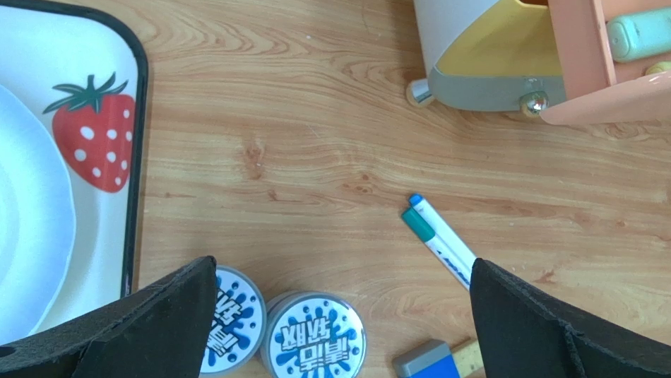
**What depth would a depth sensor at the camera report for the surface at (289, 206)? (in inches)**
14.1 inches

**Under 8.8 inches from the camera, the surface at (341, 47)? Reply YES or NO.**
NO

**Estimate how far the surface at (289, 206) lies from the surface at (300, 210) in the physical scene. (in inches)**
0.4 inches

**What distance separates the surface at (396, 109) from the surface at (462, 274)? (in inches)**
6.0 inches

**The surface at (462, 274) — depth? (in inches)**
15.0 inches

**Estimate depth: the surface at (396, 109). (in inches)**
15.9 inches

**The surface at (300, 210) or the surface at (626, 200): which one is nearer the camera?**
the surface at (300, 210)

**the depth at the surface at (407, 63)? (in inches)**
16.4 inches

